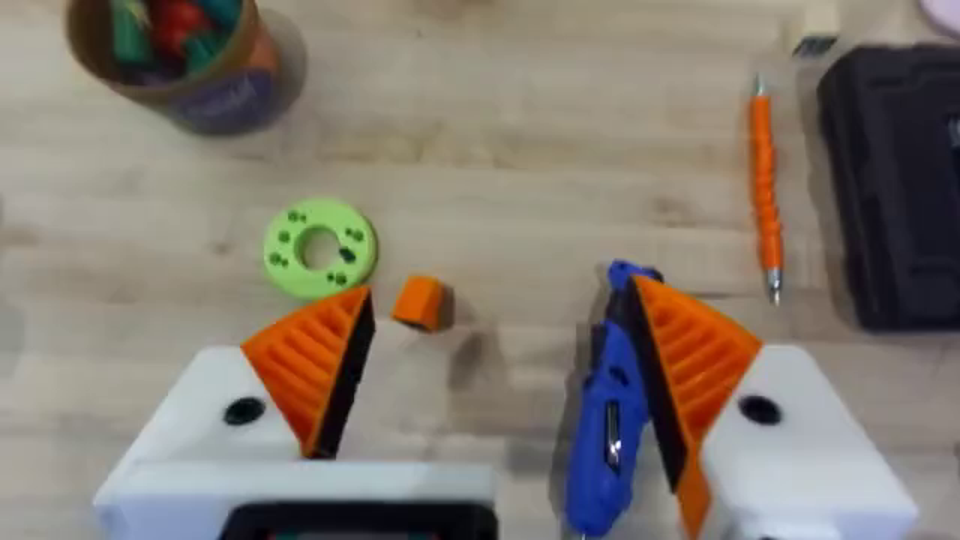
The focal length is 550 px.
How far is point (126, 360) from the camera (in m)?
0.45
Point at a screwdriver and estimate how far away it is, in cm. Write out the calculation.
Location: (761, 128)
Edges: (756, 77), (774, 303)
Size in pixels = sqrt((774 - 756)^2 + (303 - 77)^2) = 227 px
Actual size: about 20.6 cm
Depth = focal length * actual size / size in pixels = 550 * 20.6 / 227 = 49.9 cm
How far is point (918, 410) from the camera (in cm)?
43.0
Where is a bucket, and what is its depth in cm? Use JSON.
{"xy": [221, 99], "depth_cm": 43.2}
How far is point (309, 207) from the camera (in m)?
0.45
